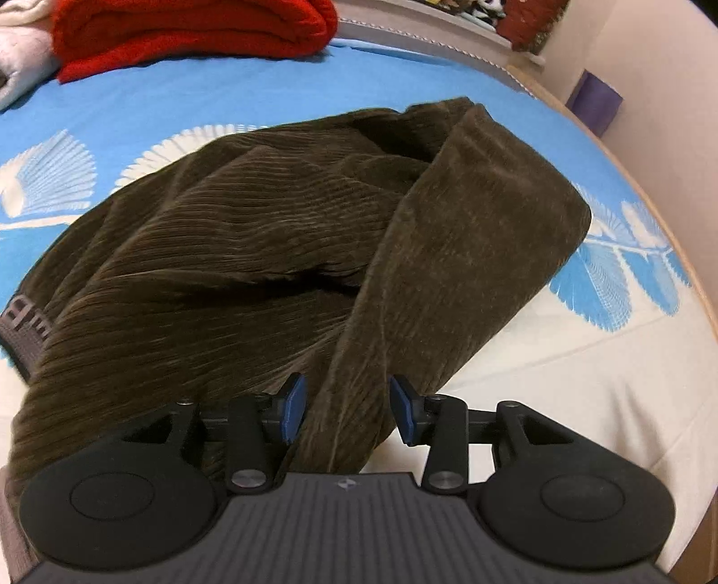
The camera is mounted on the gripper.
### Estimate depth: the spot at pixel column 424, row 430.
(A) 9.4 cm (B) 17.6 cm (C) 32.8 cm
A

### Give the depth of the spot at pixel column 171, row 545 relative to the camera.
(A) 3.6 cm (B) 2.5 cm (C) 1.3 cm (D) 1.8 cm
A

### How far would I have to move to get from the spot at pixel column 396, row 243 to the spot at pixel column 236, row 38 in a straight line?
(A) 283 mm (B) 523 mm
B

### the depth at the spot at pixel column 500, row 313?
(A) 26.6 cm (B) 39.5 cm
A

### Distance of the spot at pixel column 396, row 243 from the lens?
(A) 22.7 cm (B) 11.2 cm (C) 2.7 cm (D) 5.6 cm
A

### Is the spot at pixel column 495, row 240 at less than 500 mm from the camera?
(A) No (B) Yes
B

